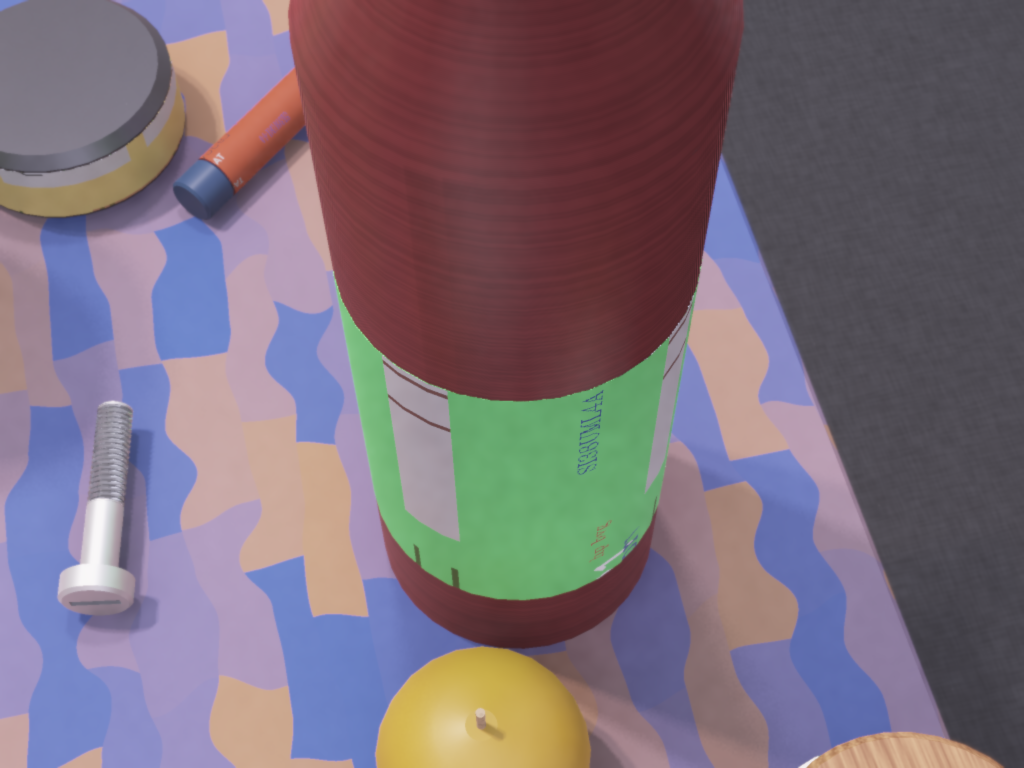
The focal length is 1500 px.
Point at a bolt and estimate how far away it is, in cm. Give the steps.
Pixel: (103, 522)
Edges: (96, 418), (96, 614)
Apparent size = 614 - 418 = 196 px
True size ≈ 6.6 cm
Depth = focal length * true size / apparent size = 1500 * 6.6 / 196 = 50.5 cm
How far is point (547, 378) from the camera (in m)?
0.327
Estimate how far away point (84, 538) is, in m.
0.471
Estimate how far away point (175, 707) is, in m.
0.459
